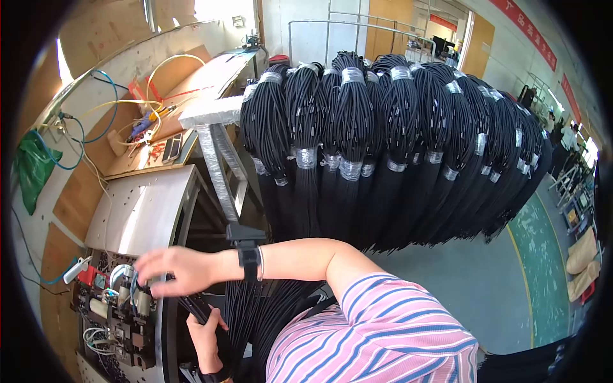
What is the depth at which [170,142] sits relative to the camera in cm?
90.4

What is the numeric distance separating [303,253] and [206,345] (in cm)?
27.6

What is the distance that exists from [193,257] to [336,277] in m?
0.22

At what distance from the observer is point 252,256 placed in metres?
0.28

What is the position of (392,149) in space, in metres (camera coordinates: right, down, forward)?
(0.177, -0.102, 0.396)

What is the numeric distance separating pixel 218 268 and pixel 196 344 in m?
0.20

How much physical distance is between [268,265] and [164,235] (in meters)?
0.37

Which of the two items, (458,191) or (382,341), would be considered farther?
(458,191)

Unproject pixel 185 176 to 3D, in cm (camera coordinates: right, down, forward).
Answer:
(-44.9, -6.7, 59.0)

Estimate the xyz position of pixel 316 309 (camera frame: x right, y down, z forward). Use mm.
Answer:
(14, 296, 446)

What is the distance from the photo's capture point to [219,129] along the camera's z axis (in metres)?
0.57

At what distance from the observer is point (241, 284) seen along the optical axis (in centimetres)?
54.0

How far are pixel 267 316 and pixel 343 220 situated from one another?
38.3 cm

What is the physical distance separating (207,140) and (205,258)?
409mm

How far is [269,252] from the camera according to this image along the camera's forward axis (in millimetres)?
307

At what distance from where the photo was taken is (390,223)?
0.60m

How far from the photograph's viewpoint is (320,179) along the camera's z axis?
0.55m

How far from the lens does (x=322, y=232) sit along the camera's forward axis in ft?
2.33

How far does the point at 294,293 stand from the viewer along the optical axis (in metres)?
0.52
